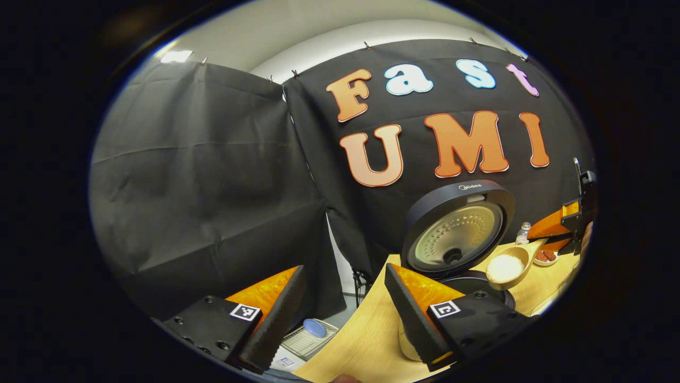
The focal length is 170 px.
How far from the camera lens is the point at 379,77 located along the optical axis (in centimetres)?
67.8

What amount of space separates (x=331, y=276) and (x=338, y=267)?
4.75 inches

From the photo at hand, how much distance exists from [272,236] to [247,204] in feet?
0.627

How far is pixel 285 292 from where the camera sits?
0.092m

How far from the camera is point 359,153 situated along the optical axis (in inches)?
33.24

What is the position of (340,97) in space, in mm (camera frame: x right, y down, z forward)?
(3, -604, 818)

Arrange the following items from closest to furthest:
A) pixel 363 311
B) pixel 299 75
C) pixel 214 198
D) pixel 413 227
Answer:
pixel 413 227
pixel 363 311
pixel 214 198
pixel 299 75

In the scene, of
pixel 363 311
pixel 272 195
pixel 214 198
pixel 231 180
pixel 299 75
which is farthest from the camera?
pixel 299 75

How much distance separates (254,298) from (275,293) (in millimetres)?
15

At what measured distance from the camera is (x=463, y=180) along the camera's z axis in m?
0.587

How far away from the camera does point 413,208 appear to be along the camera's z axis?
251 millimetres

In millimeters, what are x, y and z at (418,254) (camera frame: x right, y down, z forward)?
(147, 130, 275)

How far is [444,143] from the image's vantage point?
1.934ft

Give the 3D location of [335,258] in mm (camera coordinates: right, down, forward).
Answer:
(-33, 528, 1122)

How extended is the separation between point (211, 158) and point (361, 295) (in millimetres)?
1460

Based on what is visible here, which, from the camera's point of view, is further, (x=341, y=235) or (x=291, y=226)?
(x=341, y=235)

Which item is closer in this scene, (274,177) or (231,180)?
(231,180)

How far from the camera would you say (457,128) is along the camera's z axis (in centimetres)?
54.2

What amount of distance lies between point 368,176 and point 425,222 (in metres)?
0.652

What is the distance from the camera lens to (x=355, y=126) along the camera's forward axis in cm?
82.1

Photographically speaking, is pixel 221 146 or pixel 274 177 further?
pixel 274 177

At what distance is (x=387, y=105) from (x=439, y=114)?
25.8 centimetres

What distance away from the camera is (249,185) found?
641 mm
